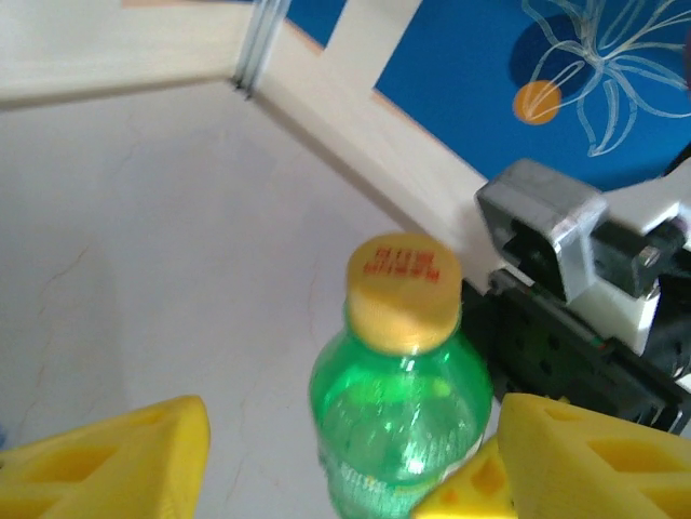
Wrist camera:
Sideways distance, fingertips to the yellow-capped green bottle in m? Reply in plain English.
Measured sideways from the fingers, the position of the yellow-capped green bottle is 0.014 meters to the right.
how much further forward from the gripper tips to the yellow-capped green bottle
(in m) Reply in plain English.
Depth-wise, along the approach, the yellow-capped green bottle lies in front of the fingers by 0.021 meters.
